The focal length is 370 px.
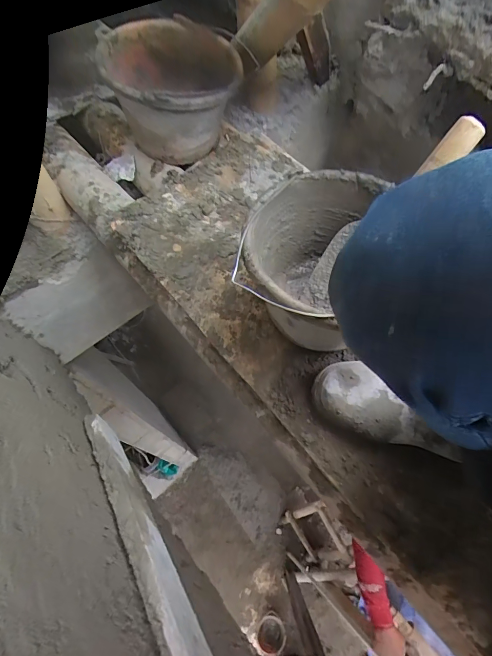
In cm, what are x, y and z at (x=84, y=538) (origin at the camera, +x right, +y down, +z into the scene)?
(-19.0, 24.8, 44.1)

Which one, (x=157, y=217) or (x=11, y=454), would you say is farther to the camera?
(x=157, y=217)

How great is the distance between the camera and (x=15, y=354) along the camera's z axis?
0.70 metres

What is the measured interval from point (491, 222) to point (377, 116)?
38.56 inches

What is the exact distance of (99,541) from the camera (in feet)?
1.55

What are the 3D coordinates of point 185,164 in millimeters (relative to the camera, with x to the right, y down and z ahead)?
(-120, -323, 738)

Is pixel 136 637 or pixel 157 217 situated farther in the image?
pixel 157 217

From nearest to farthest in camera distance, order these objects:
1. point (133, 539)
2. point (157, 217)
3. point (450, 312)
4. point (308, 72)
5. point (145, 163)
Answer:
point (450, 312) < point (133, 539) < point (157, 217) < point (145, 163) < point (308, 72)

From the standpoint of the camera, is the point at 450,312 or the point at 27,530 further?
the point at 27,530

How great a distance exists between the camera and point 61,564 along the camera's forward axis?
36.4 cm

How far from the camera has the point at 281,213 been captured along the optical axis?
518 mm

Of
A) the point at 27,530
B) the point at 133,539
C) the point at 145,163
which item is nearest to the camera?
the point at 27,530

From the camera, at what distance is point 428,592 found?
44.5cm

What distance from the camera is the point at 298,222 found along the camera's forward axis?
54.9 cm

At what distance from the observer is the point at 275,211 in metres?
0.51

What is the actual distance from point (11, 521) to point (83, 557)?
10.6 cm

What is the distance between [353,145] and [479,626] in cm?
106.9

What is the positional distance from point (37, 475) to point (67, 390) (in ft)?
1.42

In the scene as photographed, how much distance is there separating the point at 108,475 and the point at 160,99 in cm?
59.7

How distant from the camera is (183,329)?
2.009 ft

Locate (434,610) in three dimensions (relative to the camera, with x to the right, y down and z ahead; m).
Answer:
(0.226, 0.339, 0.450)

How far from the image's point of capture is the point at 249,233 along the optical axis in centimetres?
45.2

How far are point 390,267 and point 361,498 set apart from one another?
0.41 meters
